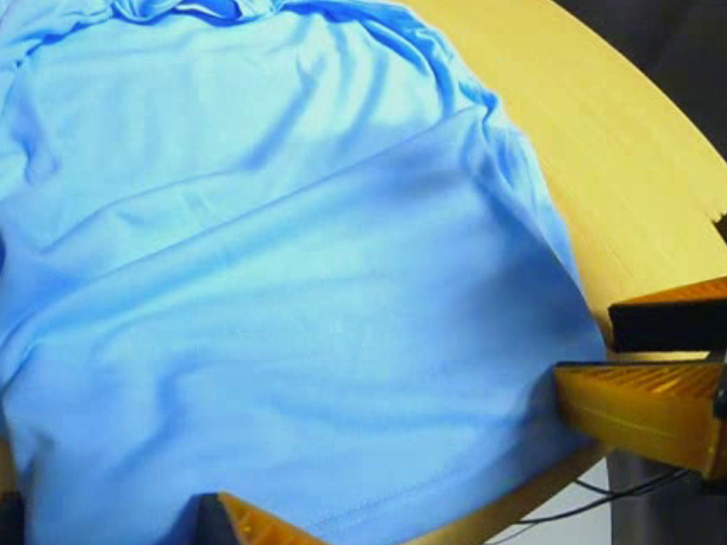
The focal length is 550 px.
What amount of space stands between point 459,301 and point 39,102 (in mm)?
195

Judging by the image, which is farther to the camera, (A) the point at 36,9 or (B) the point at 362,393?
(A) the point at 36,9

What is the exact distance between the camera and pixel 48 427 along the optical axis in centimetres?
12.1

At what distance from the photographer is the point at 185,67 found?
23.5 centimetres

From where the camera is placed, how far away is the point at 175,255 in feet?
0.553

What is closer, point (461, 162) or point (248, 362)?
point (248, 362)

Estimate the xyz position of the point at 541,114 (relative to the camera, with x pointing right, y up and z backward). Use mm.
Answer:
(140, 122, -370)

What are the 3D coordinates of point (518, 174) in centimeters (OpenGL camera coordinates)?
(8.7, 5.6, -27.9)

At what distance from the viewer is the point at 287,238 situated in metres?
0.195

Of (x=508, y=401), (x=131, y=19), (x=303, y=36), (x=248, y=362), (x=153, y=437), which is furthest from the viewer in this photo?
(x=303, y=36)

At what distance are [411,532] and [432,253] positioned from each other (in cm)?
11.9

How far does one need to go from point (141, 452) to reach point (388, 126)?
0.665 feet

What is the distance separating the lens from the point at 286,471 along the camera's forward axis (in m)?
0.149

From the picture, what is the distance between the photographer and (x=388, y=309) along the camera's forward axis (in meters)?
0.199

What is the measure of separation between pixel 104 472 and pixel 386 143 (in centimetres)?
20.0

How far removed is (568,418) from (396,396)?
8.5 cm

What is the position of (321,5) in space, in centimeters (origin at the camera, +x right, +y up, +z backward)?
(-1.0, 19.1, -31.5)

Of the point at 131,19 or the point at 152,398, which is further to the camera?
the point at 131,19

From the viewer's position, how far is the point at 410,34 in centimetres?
32.5

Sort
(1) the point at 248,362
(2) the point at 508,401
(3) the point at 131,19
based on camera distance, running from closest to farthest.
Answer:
(1) the point at 248,362
(2) the point at 508,401
(3) the point at 131,19

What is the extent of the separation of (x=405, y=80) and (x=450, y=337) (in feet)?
0.569

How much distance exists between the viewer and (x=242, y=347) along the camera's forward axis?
16.5 cm

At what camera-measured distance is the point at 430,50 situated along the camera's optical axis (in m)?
0.323
